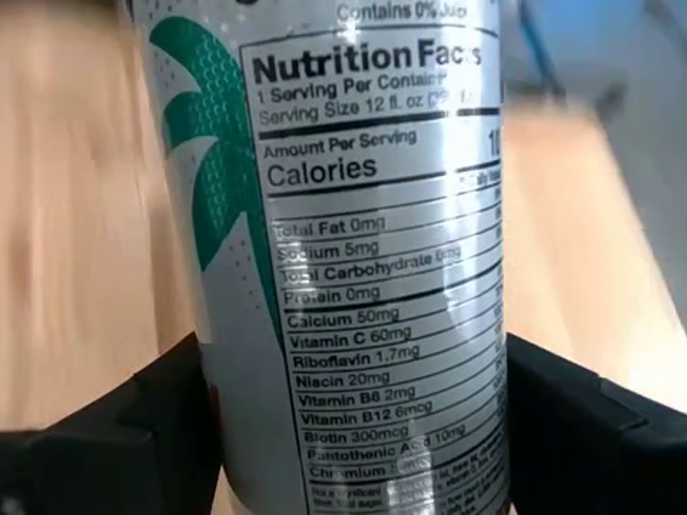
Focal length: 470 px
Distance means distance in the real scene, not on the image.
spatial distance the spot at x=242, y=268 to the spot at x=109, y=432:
26 millimeters.
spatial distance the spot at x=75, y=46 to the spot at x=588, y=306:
492 millimeters.
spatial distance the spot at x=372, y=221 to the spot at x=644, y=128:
2500 millimeters.
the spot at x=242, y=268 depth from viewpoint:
62 millimeters.
